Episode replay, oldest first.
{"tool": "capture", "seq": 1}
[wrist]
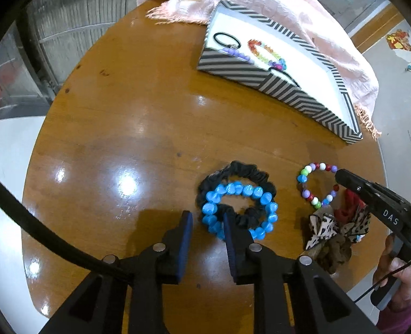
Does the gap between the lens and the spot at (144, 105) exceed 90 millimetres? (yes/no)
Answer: Yes.
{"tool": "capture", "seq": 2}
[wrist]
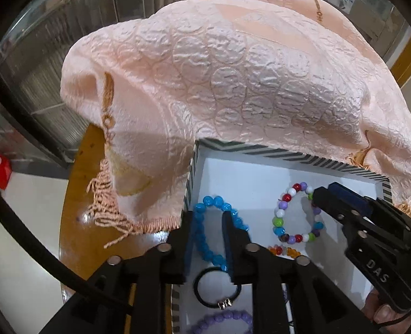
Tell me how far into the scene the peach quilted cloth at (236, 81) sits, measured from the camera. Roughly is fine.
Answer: It's roughly 117 millimetres from the lens.
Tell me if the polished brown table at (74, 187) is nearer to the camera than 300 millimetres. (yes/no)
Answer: Yes.
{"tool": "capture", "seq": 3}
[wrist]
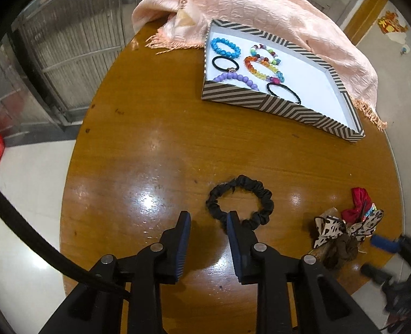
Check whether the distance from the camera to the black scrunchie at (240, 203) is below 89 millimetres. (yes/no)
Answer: No.
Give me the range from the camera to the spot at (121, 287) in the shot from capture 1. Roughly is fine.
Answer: The camera is 54 millimetres from the spot at (121, 287) in the shot from capture 1.
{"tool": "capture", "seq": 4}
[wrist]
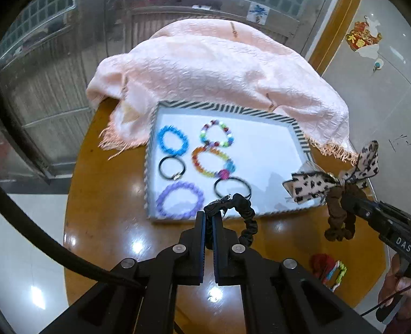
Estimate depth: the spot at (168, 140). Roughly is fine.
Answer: It's 301 millimetres away.
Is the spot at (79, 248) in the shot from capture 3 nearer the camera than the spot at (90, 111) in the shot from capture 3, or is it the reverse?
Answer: The spot at (79, 248) in the shot from capture 3 is nearer.
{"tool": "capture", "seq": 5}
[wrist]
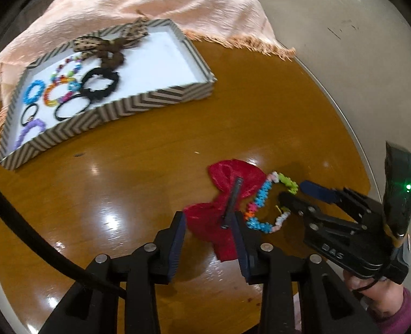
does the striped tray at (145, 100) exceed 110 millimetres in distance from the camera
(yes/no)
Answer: Yes.
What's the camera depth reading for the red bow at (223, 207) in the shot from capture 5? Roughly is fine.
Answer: It's about 160 millimetres away.
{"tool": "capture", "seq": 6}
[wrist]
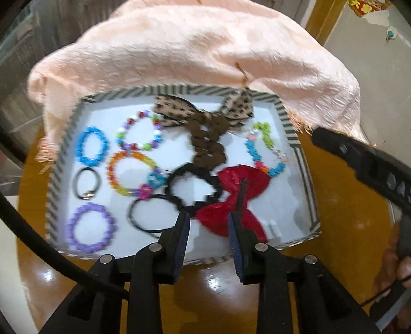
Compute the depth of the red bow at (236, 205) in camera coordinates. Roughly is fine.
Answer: I'd estimate 171 millimetres.
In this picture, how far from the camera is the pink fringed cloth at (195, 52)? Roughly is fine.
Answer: It's about 212 millimetres away.
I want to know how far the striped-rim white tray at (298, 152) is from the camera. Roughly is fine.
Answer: Looks like 206 millimetres.
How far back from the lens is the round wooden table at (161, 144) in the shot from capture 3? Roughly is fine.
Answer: It's about 179 millimetres away.
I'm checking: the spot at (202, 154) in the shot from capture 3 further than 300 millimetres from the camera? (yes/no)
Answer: No.
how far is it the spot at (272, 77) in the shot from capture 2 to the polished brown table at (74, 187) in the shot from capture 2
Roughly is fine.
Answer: 238 millimetres
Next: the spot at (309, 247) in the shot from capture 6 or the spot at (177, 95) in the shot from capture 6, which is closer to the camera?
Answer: The spot at (309, 247) in the shot from capture 6 is nearer.
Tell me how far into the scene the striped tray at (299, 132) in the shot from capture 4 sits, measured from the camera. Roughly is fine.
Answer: I'd say 348 millimetres.
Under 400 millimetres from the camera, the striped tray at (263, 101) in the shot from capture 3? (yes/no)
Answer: Yes.
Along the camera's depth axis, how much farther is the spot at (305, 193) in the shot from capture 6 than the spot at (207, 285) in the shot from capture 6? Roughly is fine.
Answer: About 40 millimetres further away.
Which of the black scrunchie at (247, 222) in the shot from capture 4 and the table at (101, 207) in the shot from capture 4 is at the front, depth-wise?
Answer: The black scrunchie sits closer.
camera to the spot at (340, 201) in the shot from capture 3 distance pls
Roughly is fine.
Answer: Maybe 192 millimetres.
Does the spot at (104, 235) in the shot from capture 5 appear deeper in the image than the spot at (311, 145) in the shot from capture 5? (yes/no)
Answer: No.
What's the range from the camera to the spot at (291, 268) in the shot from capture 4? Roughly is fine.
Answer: About 56 millimetres.
